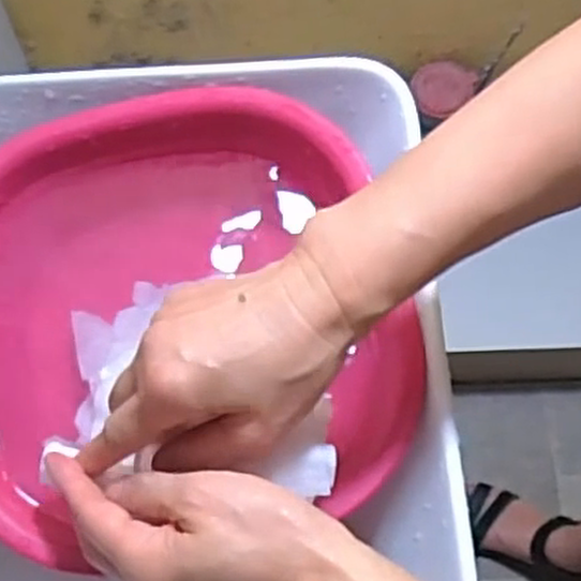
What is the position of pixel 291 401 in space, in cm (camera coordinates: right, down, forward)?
(0.0, 4.9, 35.2)

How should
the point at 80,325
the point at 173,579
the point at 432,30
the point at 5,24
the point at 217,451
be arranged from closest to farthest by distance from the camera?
the point at 173,579 < the point at 217,451 < the point at 80,325 < the point at 5,24 < the point at 432,30

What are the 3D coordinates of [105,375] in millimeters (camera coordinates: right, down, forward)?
(-110, 51, 465)

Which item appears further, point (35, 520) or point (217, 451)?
point (35, 520)

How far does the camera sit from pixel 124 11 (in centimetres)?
100.9

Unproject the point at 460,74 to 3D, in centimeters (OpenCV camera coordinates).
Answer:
(21.9, -28.4, 111.9)

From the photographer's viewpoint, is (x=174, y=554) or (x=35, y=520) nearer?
(x=174, y=554)

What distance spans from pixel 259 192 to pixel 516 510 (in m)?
0.831

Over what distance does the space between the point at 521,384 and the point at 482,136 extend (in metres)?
1.011

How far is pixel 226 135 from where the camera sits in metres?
0.514

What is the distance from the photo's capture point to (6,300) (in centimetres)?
49.0

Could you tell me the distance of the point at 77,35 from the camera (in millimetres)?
1033

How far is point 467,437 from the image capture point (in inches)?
49.68

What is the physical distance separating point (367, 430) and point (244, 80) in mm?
228

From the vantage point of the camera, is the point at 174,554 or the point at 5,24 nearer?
the point at 174,554

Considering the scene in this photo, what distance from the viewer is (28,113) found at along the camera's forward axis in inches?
19.96

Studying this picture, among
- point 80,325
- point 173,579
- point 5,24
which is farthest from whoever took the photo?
point 5,24

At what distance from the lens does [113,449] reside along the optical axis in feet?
1.220

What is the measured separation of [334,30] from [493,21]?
19.7cm

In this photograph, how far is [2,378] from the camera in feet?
1.555

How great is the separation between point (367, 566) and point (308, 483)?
0.064m

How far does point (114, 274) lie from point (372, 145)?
186mm

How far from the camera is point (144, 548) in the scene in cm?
33.6
